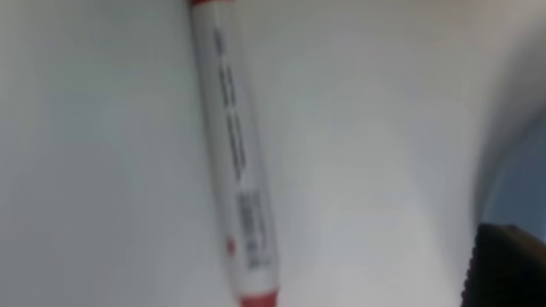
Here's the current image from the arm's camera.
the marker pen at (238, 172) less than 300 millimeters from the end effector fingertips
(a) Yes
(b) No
(a) Yes
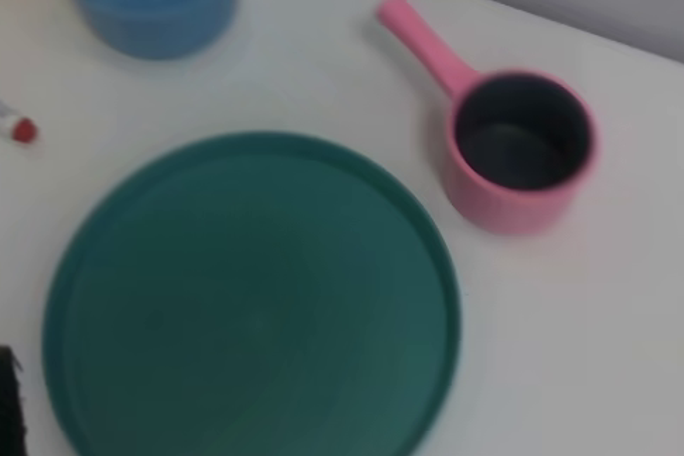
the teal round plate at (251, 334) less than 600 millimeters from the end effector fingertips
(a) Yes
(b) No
(a) Yes
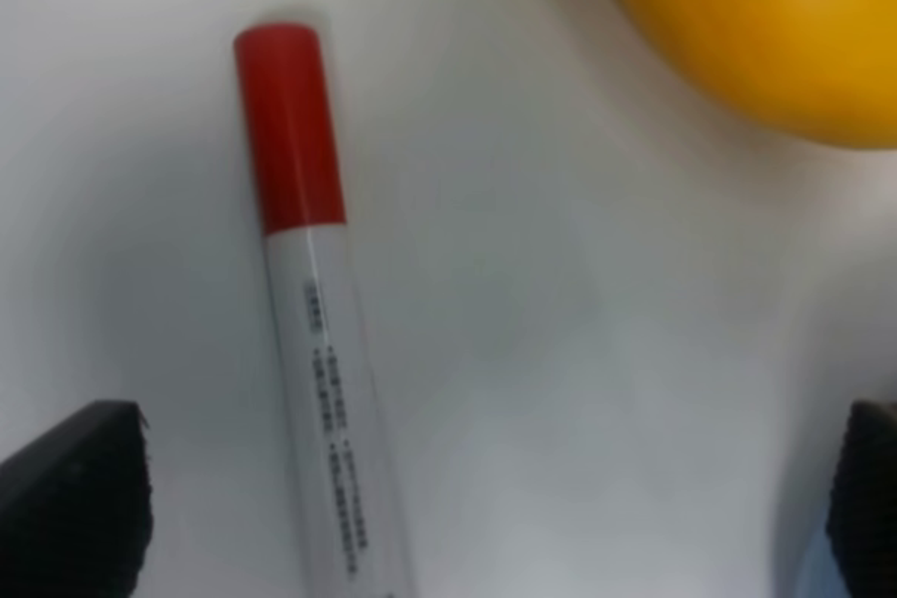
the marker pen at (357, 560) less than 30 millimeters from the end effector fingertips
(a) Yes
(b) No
(b) No
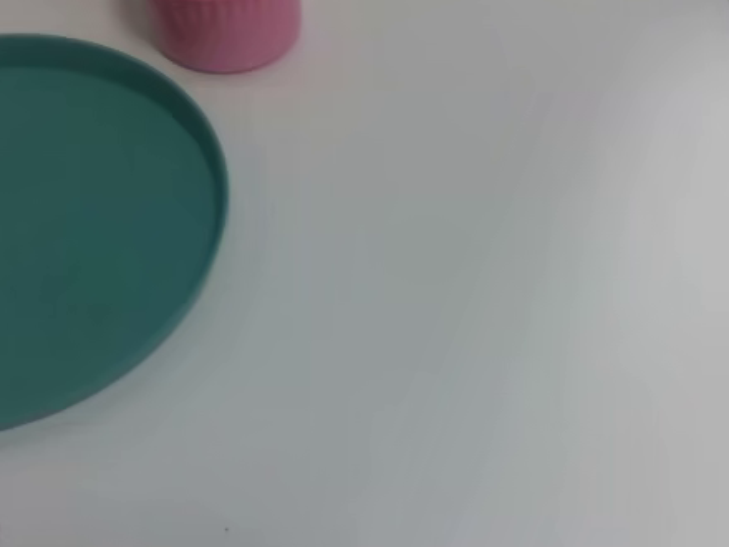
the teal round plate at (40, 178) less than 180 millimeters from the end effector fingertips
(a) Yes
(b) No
(b) No
